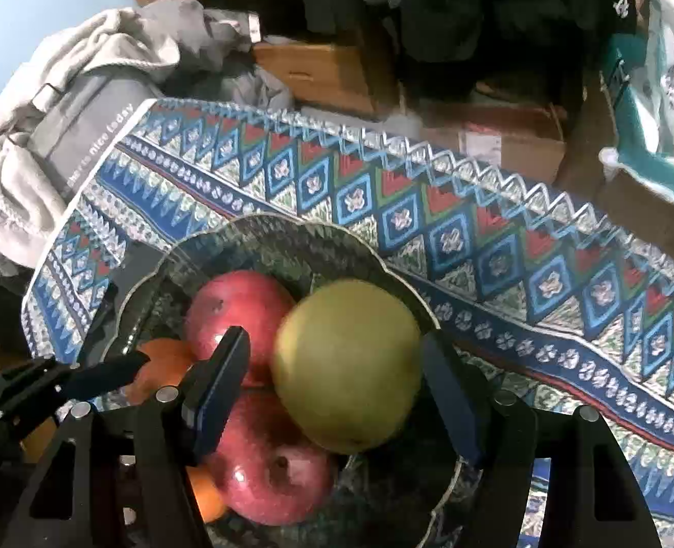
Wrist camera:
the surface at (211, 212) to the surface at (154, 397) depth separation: 19.4 cm
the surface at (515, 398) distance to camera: 7.1 cm
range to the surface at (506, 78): 50.1 cm
